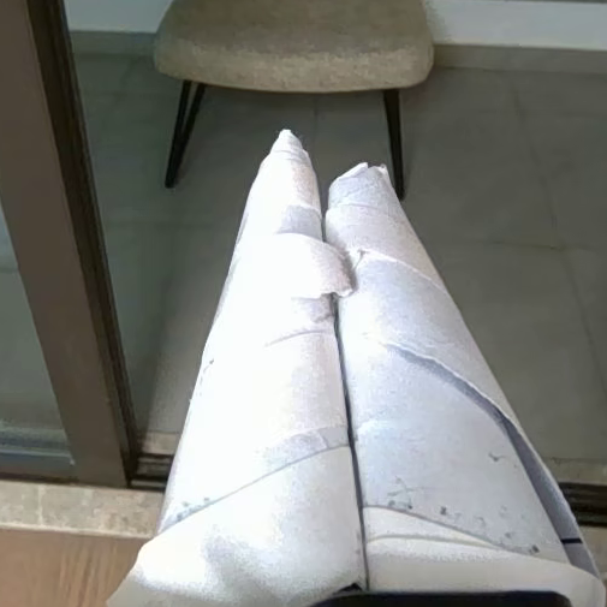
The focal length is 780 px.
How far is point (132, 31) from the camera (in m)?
2.359
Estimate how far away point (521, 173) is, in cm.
194.5
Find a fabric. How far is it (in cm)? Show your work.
Position in the image: (266, 30)
Endpoints: (162, 25), (428, 31)
Size in pixels = √((428 − 162)² + (31 − 25)²) = 266 px
Real size ≈ 61.6 cm
Distance from the camera = focal length × real size ÷ size in pixels = 780 × 61.6 ÷ 266 = 180.6 cm
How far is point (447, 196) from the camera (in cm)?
188.9
